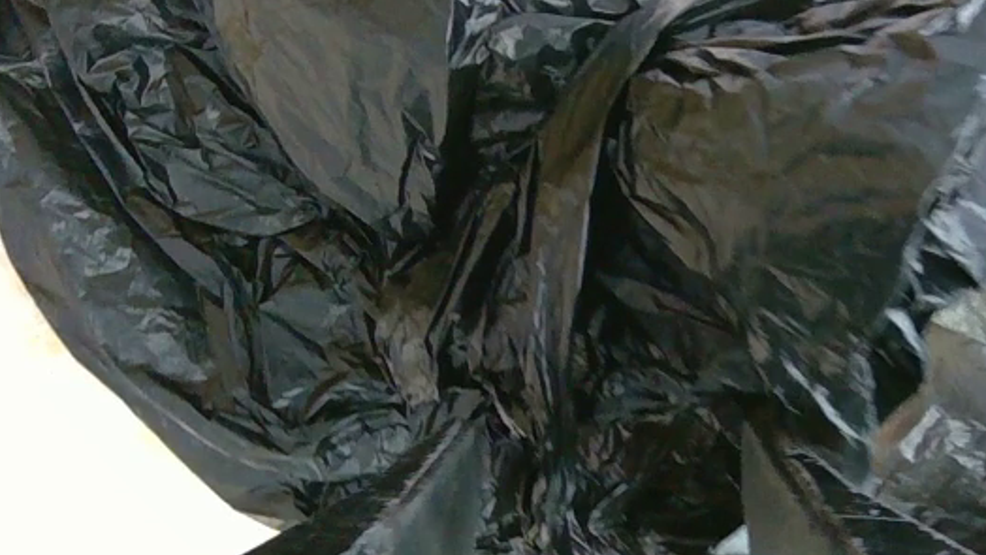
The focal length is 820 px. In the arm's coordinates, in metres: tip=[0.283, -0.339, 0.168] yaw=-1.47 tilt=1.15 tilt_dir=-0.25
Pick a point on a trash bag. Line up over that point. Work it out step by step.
Trash bag: at (610, 164)
Spot straight below the gripper: (608, 444)
Offset right in the image ≈ -0.014 m
Offset up in the image ≈ 0.045 m
Image right, in the arm's axes = (cos(yaw), sin(yaw)) = (cos(-1.47), sin(-1.47)) = (0.101, -0.995)
Image up, in the arm's axes = (-sin(yaw), cos(yaw)) = (0.995, 0.101)
Move = offset right × image right + offset up × image up = -0.014 × (0.101, -0.995) + 0.045 × (0.995, 0.101) = (0.043, 0.018) m
Goal = tip + move = (0.283, -0.339) + (0.043, 0.018) = (0.326, -0.321) m
Distance to move = √(0.043² + 0.018²) = 0.047 m
Lined up before moving (within 0.02 m)? 0.047 ≥ 0.02, so no
